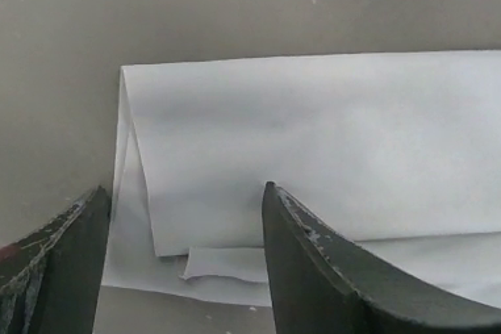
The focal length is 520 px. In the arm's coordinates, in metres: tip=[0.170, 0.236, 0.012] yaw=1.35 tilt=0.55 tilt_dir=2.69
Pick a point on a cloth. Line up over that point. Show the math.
Cloth: at (421, 153)
Going straight down, the gripper lands at: (183, 200)
Error right in the picture ≈ 0.070 m
Error up in the picture ≈ 0.013 m
Picture right, in the arm's axes = (cos(yaw), sin(yaw)) = (cos(1.35), sin(1.35)) = (0.219, 0.976)
Picture up, in the arm's axes = (-sin(yaw), cos(yaw)) = (-0.976, 0.219)
Move = error right × picture right + error up × picture up = 0.070 × (0.219, 0.976) + 0.013 × (-0.976, 0.219) = (0.003, 0.071) m
Goal = tip + move = (0.170, 0.236) + (0.003, 0.071) = (0.173, 0.307) m
Length of the move = √(0.003² + 0.071²) = 0.071 m
Lined up to begin with (within 0.02 m)? 0.071 ≥ 0.02, so no
